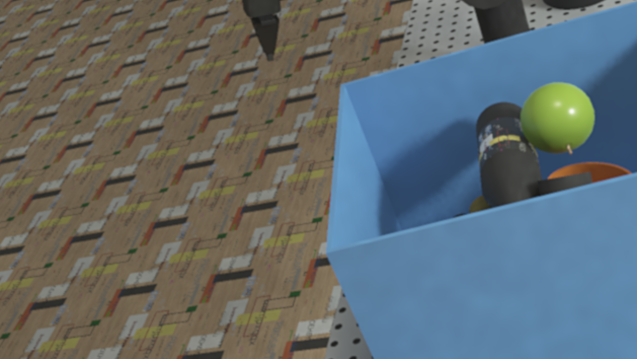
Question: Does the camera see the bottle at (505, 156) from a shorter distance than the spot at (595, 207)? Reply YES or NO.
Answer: NO

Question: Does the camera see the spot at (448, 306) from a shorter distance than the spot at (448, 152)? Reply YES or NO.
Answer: YES

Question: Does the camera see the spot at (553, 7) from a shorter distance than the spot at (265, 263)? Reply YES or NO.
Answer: YES

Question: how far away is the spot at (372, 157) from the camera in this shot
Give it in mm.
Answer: 1139 mm

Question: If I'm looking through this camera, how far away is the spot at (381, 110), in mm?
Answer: 1107 mm

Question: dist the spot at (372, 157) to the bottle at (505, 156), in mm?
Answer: 232 mm

